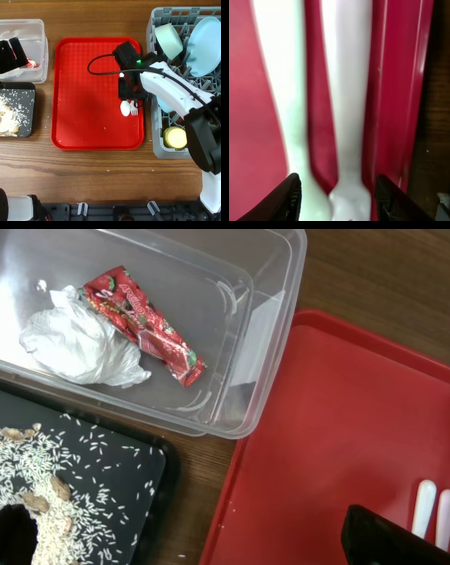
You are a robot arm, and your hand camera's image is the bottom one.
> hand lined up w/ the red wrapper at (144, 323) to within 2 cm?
no
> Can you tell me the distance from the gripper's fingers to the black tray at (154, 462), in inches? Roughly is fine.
9 in, roughly.
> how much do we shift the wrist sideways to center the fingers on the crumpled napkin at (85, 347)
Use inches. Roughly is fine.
I'd say 4 in to the left.
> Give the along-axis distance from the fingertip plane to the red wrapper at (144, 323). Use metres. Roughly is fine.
0.25 m from the fingertips.
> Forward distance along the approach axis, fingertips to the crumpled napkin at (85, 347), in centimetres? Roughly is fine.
About 20 cm, forward only.
